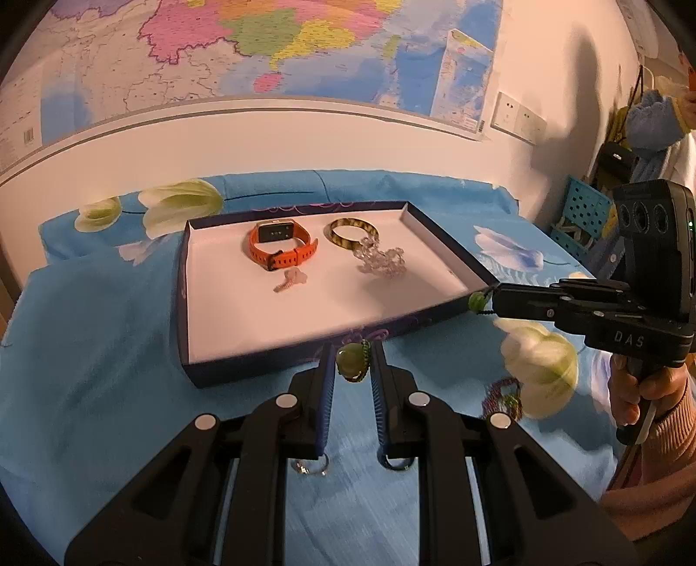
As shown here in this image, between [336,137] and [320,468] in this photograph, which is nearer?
[320,468]

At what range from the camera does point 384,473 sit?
132 mm

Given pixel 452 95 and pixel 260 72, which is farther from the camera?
pixel 452 95

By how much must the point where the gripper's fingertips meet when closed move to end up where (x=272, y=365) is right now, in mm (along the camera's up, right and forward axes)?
(-22, -52, 38)

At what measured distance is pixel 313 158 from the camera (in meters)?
0.37

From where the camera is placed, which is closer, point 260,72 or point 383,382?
point 383,382

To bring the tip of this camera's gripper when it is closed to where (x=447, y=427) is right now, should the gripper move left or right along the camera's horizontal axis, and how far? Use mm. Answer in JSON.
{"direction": "right", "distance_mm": 28}

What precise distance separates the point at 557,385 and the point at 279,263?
30.8cm

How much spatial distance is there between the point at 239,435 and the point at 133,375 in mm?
146

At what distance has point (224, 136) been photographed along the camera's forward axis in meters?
0.29

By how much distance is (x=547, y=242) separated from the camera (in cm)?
45.6

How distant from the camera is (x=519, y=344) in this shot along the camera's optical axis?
0.23 meters

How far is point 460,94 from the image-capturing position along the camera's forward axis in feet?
1.23

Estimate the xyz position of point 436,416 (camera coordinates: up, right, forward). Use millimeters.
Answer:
(-40, 26, 70)

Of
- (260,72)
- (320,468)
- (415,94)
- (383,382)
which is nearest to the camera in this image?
(383,382)

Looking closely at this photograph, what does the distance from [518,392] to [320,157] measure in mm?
388

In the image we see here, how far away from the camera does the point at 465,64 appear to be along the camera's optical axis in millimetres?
332

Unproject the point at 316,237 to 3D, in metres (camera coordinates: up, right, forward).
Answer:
(0.050, -0.040, 0.310)

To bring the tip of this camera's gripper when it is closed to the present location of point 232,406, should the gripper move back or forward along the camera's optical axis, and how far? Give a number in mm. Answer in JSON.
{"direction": "forward", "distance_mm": 19}

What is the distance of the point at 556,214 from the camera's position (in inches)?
32.32

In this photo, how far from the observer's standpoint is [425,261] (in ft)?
1.03

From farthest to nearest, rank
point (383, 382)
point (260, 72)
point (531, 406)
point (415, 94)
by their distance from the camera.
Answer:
point (415, 94) → point (260, 72) → point (531, 406) → point (383, 382)

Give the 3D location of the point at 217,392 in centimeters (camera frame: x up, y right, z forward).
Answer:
(-7.6, -9.0, 15.4)

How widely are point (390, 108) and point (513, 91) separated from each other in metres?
0.34

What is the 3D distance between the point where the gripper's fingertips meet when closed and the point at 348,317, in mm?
97

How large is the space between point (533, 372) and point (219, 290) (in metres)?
0.31

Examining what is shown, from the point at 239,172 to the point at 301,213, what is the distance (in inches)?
4.70
